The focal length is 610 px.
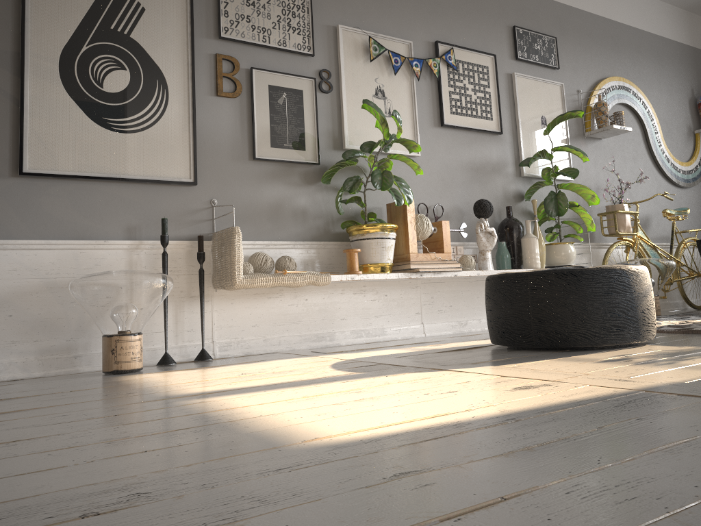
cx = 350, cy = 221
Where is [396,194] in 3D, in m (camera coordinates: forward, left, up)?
(3.38, -0.26, 0.15)

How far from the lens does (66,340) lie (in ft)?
8.95

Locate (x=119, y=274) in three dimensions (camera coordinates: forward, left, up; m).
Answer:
(2.48, 0.94, -0.22)

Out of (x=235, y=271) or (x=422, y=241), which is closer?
(x=235, y=271)

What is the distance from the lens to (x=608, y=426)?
1.14m

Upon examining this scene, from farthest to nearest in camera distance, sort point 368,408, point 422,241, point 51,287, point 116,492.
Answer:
point 422,241
point 51,287
point 368,408
point 116,492

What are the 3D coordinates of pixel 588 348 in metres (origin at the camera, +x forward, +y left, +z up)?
(2.51, -0.99, -0.53)

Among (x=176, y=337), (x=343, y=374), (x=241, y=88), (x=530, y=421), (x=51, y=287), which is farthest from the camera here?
(x=241, y=88)

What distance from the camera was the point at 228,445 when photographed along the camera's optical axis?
1146 millimetres

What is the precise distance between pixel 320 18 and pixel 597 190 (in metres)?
2.76

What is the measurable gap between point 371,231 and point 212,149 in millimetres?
963

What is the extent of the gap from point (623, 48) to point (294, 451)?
549 cm

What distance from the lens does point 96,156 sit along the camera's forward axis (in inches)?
114

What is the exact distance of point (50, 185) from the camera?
2.78 meters

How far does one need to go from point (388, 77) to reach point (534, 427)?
3069 millimetres

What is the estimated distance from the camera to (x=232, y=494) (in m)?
0.85

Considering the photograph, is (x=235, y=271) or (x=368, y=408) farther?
(x=235, y=271)

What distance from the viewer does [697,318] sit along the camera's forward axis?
3.87 m

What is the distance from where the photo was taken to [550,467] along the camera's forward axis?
896 mm

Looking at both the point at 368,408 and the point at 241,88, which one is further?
the point at 241,88

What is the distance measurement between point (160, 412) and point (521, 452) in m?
0.96

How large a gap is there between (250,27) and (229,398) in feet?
7.73

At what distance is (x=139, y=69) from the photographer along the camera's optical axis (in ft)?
10.0
